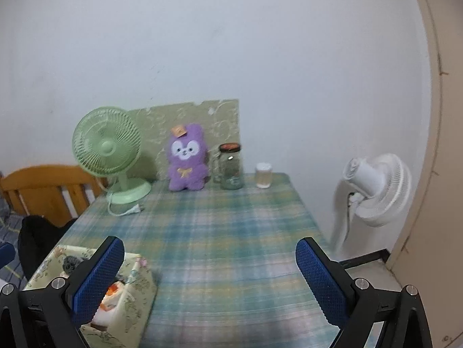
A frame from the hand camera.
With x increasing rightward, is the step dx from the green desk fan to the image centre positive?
yes
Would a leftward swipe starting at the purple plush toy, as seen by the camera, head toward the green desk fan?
yes
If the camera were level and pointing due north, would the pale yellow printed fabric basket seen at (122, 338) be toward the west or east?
west
